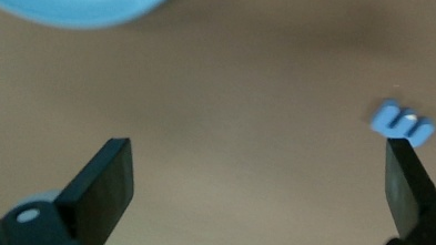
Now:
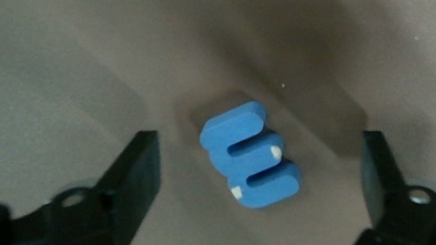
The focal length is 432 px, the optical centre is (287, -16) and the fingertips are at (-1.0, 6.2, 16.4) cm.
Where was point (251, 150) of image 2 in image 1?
[400, 123]
